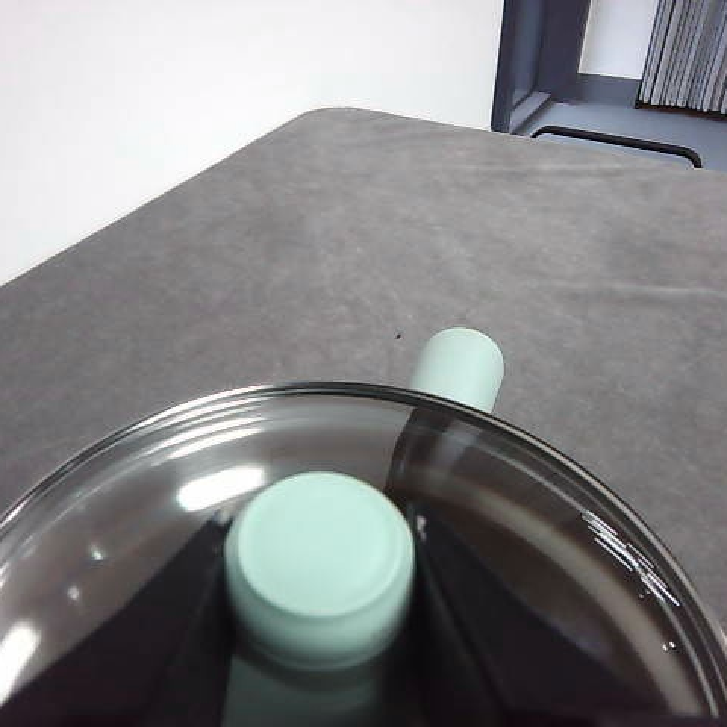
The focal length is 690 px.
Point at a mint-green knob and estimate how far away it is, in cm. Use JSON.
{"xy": [320, 546], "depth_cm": 10.6}
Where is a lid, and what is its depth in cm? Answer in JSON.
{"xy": [74, 549], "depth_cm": 16.5}
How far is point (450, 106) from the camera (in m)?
1.159
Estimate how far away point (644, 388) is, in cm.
41.2
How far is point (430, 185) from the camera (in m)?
0.637
